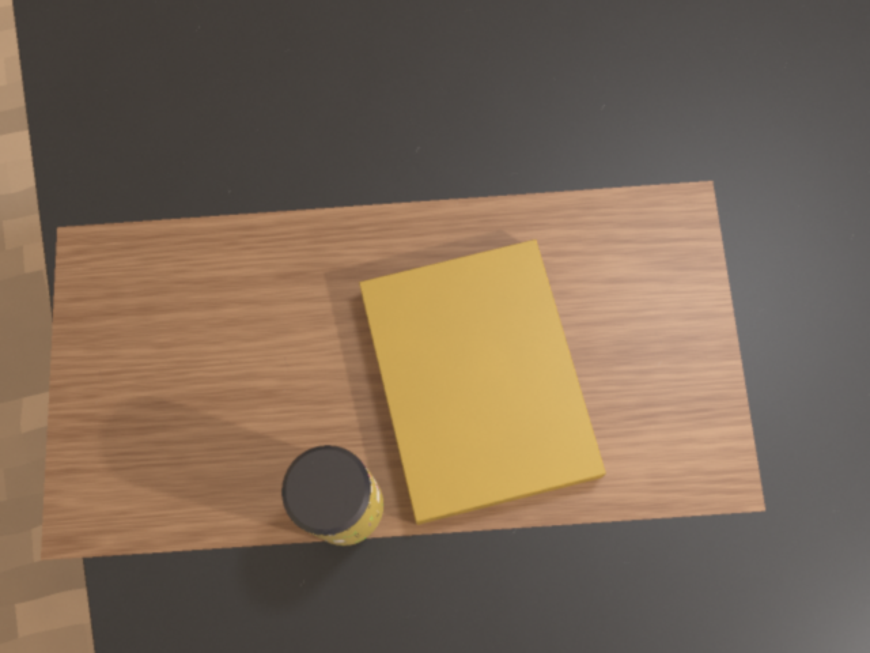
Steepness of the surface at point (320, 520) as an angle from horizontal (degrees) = 0
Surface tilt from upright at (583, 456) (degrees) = 90
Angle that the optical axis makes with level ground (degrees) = 74
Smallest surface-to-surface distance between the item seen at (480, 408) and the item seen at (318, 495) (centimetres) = 2.3
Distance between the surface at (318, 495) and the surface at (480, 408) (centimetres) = 17.3
